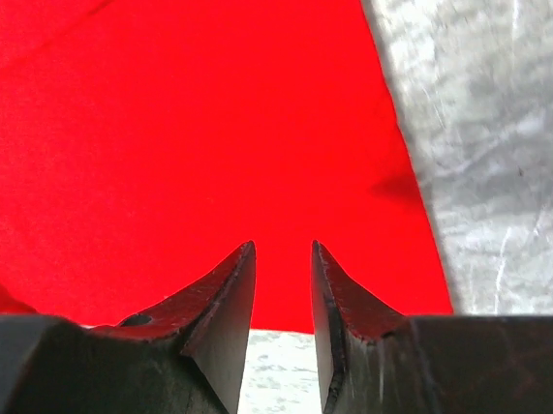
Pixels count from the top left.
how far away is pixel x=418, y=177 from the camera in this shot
16.2 centimetres
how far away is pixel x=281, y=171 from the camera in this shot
18.9 centimetres
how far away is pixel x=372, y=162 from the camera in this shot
16.7 centimetres
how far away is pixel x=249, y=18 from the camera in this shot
16.1 centimetres
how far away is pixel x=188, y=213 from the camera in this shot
22.7 centimetres
